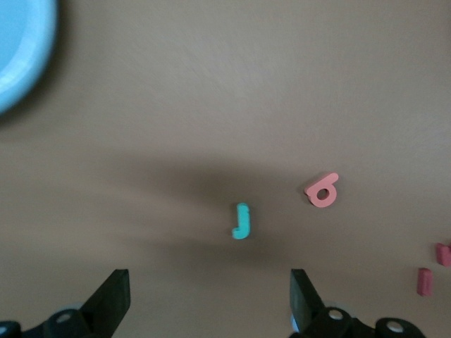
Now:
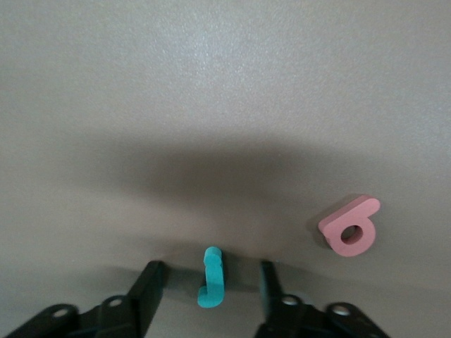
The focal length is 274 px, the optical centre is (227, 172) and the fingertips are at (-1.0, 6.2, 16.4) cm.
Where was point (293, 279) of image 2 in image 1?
[290, 222]
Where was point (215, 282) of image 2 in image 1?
[244, 222]
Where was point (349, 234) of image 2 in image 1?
[321, 193]
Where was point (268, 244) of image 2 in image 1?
[275, 201]
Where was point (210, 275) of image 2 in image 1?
[241, 219]
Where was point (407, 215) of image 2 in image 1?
[354, 182]
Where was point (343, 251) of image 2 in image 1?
[318, 204]
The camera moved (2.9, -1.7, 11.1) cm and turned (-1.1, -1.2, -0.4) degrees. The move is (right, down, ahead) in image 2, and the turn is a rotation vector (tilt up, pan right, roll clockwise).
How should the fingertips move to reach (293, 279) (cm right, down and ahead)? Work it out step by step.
Same point in image 1: (290, 222)
Lens distortion: small
Without the rotation = (290, 222) rotated by (1.1, 1.2, 0.4) degrees = (296, 217)
Shift in y = 217 - 279 = -62 px
Pixels from centre = 217 - 172 = 45 px
Depth = (focal length * move down - pixels from centre * move ahead) / shift = (274 * (-1.7) - 45 * 11.1) / (-62) = (-465.8 - 499.5) / (-62) = -965.3 / (-62) = 15.6 cm
Right of the camera = (x - centre x) * depth / focal length = (293 - 227) * 15.6 / 274 = 3.8 cm
Down from the camera = (y - centre y) * depth / focal length = (279 - 172) * 15.6 / 274 = 6.1 cm
From the fingertips = (right, down, depth) - fingertips = (3.8, 6.1, 15.6) - (-1.0, 6.2, 16.4) = (4.8, -0.1, -0.8) cm
Between the fingers? maybe
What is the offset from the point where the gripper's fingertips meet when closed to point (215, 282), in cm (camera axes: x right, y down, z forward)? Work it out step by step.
Same point in image 1: (244, 222)
Lens distortion: small
Without the rotation = (244, 222) rotated by (1.1, 1.2, 0.4) degrees = (249, 217)
Shift in y = 217 - 282 = -65 px
Pixels from centre = 217 - 172 = 45 px
Depth = (focal length * move down - pixels from centre * move ahead) / shift = (274 * (-1.7) - 45 * 11.1) / (-65) = (-465.8 - 499.5) / (-65) = -965.3 / (-65) = 14.9 cm
Right of the camera = (x - centre x) * depth / focal length = (215 - 227) * 14.9 / 274 = -0.7 cm
Down from the camera = (y - centre y) * depth / focal length = (282 - 172) * 14.9 / 274 = 6.0 cm
From the fingertips = (right, down, depth) - fingertips = (-0.7, 6.0, 14.9) - (-1.0, 6.2, 16.4) = (0.3, -0.2, -1.5) cm
Between the fingers? yes
